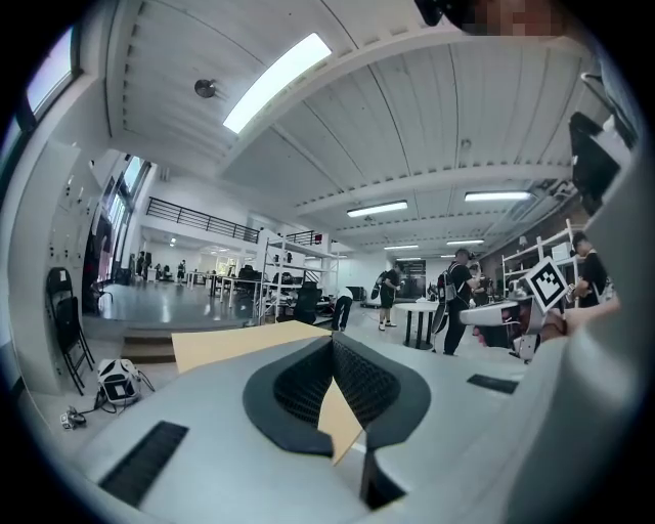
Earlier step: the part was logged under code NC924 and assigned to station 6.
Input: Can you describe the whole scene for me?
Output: A fisheye view shows a large, bright indoor workspace with a white ceiling, long ceiling lights and a raised area behind a few steps on the left. Several people stand among tables and shelving in the background, and a grey gripper with dark curved jaws fills the foreground. A folded black chair leans against the left wall, with a white and black object on the floor near it.
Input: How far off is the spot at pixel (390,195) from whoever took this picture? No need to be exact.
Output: 276 centimeters
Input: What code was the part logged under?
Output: NC924
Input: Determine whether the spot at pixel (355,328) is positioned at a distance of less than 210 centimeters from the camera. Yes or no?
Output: no
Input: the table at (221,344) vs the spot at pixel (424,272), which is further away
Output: the spot at pixel (424,272)
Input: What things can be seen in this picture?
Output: There are gripper jaws, a tan flat surface, a black folding chair, tables, shelves, people, ceiling lights and a black and white square marker.
